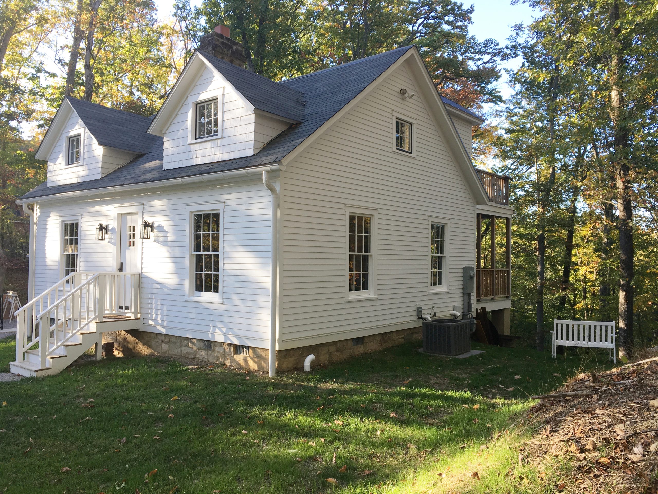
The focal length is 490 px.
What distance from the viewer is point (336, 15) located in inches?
947

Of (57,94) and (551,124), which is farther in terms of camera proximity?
(57,94)

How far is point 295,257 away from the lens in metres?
8.96

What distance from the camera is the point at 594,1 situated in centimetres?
1556

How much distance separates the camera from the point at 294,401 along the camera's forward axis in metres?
7.09

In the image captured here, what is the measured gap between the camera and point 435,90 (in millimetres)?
12344

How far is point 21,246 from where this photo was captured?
27359mm

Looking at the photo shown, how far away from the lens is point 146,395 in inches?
296

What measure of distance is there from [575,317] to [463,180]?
14612 mm

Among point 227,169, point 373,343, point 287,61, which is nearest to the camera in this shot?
point 227,169

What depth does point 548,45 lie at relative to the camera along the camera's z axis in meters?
18.3

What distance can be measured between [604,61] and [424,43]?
33.2 feet

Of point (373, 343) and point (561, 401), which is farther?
point (373, 343)

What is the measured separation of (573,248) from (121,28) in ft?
85.6

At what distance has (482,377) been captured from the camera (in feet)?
29.5

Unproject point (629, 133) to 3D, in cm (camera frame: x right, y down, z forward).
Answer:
(936, -352, 1523)

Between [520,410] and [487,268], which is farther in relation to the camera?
[487,268]

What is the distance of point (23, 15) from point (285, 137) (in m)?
20.2

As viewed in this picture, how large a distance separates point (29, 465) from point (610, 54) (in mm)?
17199

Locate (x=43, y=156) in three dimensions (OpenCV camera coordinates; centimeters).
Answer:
(-884, -280, 1513)

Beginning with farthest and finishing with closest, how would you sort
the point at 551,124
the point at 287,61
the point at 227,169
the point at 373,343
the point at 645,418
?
the point at 287,61 > the point at 551,124 > the point at 373,343 > the point at 227,169 > the point at 645,418

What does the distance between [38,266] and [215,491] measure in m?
12.6

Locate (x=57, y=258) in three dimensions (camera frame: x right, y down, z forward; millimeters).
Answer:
(-7604, 320, 13680)
